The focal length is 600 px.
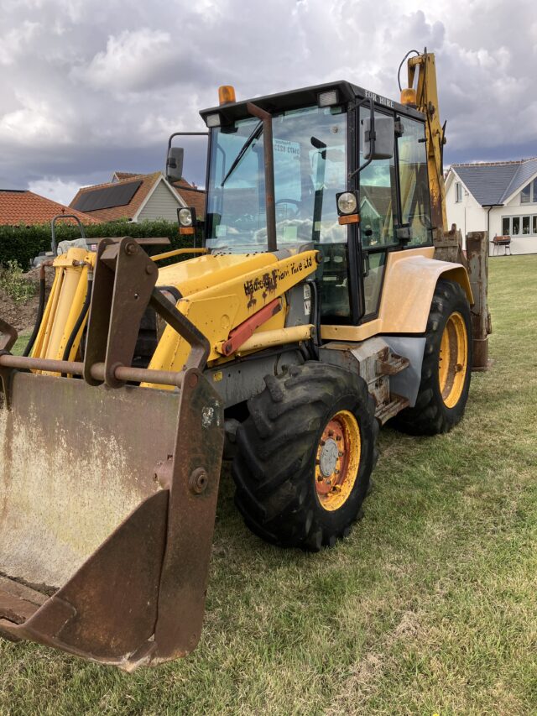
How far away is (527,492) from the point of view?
3.86 meters

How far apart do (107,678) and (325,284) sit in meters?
2.66

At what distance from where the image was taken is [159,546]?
2104 mm

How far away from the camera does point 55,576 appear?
265 centimetres

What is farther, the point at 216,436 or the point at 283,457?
the point at 283,457

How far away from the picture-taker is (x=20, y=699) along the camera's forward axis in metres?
2.36

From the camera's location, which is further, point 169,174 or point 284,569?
point 169,174

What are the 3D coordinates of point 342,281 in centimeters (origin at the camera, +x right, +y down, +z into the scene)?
(50, -51, 404)

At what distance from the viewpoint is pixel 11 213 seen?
22.8 metres

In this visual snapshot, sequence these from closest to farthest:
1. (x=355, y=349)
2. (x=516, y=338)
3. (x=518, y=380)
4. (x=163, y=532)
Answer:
(x=163, y=532) → (x=355, y=349) → (x=518, y=380) → (x=516, y=338)

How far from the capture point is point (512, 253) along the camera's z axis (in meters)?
35.1

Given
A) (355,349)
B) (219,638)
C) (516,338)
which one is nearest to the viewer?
(219,638)

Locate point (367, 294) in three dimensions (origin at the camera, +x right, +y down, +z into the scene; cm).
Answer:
(69, -45, 421)

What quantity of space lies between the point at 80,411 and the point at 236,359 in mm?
963

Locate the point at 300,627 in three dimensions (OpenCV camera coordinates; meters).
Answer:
(0.15, 1.21, 2.70)

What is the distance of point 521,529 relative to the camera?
339 cm

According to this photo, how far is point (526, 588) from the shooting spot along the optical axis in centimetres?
287

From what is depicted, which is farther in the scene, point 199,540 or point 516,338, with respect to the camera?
point 516,338

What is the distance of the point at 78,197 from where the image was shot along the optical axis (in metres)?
34.5

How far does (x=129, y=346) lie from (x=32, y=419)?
3.08 ft

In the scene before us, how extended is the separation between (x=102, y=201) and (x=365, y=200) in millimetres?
29848

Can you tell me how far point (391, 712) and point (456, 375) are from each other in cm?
350

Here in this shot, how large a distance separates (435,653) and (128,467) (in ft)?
4.94
